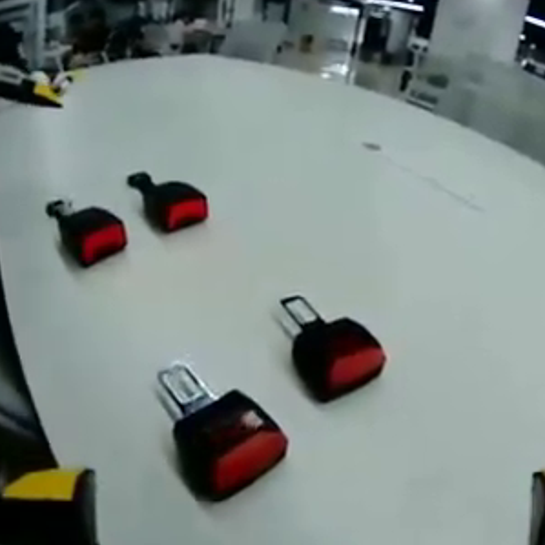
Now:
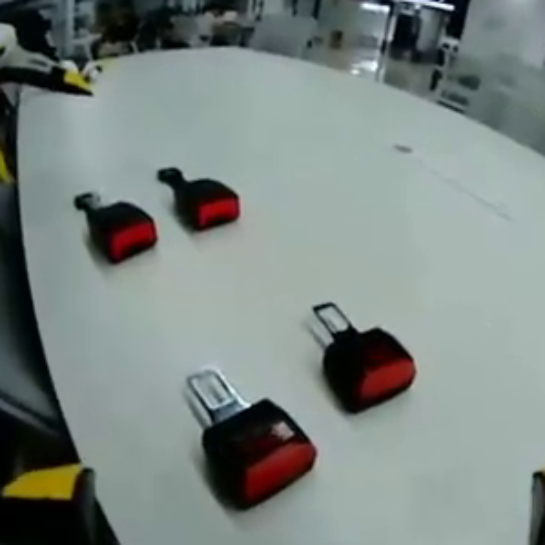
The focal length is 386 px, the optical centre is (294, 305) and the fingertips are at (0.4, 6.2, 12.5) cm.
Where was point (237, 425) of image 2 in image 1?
[207, 416]
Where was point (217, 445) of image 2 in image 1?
[190, 438]
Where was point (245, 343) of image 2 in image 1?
[214, 339]
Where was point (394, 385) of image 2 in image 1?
[364, 373]
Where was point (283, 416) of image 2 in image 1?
[252, 406]
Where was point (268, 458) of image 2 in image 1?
[239, 448]
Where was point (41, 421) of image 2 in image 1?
[17, 423]
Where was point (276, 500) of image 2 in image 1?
[248, 491]
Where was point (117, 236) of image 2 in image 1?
[88, 239]
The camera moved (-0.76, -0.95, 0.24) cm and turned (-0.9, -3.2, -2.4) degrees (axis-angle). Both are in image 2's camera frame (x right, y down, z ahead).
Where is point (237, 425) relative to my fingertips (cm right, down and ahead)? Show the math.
Match in image 1: (207, 416)
Lens distortion: small
Without the rotation = (207, 416) rotated by (0.9, 3.2, 2.4) degrees = (225, 405)
Disparity in y = 405 - 425 = -20 px
Pixels from centre = 405 - 305 = 100 px
Depth = (focal length · move down - pixels from centre · move ahead) / disparity = (386 · (-0.95) - 100 · 0.24) / (-20) = (-366.7 - 24) / (-20) = -390.7 / (-20) = 19.5 cm
Right of the camera ≈ -3.0 cm
Down from the camera ≈ 6.4 cm
From the fingertips = (right, down, depth) - fingertips = (-3.0, 6.4, 19.5) - (0.4, 6.2, 12.5) = (-3.4, 0.2, 7.0) cm
Is that point where the fingertips would close? no
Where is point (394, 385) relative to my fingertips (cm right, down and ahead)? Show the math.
Match in image 1: (364, 373)
Lens distortion: too large to triangulate
Estimated depth ≈ 24.2 cm
Right of the camera ≈ 6.5 cm
Down from the camera ≈ 5.2 cm
From the fingertips = (right, down, depth) - fingertips = (6.5, 5.2, 24.2) - (0.4, 6.2, 12.5) = (6.1, -1.0, 11.7) cm
Is that point where the fingertips would close? no
